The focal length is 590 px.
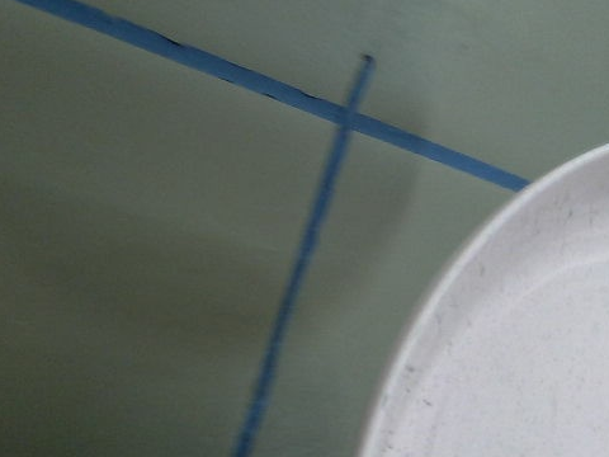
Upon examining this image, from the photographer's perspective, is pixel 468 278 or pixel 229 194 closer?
pixel 468 278

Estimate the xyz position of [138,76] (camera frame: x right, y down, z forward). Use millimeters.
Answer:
(-80, -73, 288)

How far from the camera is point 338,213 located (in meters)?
0.33

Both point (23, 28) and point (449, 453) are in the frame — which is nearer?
point (449, 453)

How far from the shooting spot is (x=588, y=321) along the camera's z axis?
0.20m

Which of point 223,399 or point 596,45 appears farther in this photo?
point 596,45

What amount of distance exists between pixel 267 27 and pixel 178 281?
5.47 inches

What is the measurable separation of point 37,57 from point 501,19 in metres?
0.26

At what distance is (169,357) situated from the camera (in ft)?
0.99

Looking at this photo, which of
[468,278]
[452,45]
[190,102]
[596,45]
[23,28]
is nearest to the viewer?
[468,278]

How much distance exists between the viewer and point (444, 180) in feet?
1.17

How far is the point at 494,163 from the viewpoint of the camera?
1.214 ft

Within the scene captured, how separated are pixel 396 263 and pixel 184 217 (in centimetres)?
12.8

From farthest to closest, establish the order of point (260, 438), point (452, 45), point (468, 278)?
point (452, 45) → point (260, 438) → point (468, 278)

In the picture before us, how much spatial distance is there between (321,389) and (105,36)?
21.7cm

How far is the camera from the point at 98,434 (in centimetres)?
29.1

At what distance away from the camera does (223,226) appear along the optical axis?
0.31m

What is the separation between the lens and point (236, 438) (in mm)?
319

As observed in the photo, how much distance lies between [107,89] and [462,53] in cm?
20.5

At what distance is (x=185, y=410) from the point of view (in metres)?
0.31

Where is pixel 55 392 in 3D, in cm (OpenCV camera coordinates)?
(-12.1, 8.0, 28.3)

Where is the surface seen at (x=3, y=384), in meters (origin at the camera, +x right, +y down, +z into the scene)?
(-0.141, 0.073, 0.274)
